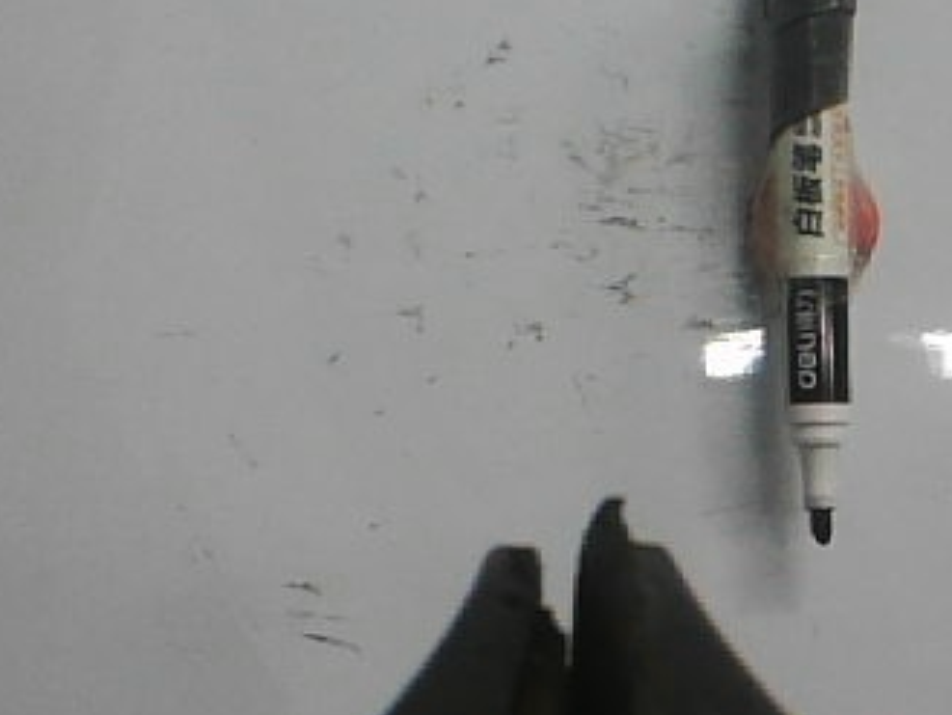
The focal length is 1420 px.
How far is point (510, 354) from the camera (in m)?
0.34
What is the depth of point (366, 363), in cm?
33.7
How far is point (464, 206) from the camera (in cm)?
34.1
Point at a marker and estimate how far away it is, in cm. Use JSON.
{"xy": [811, 241], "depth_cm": 31.3}
